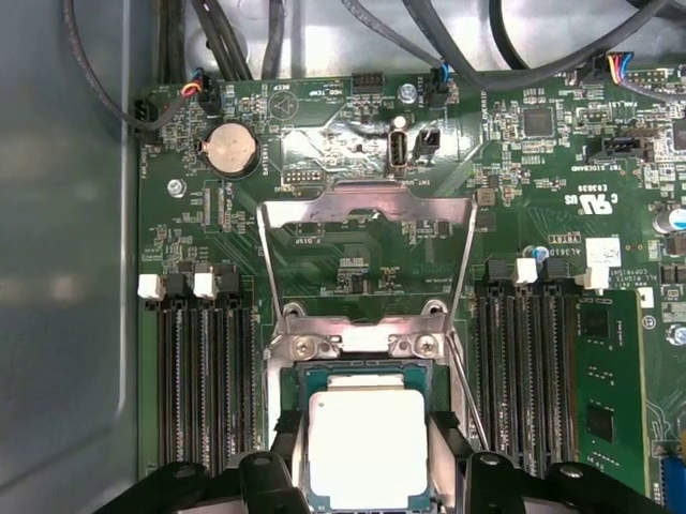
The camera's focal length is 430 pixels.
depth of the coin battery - 16.7 cm.
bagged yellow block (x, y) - Not visible.
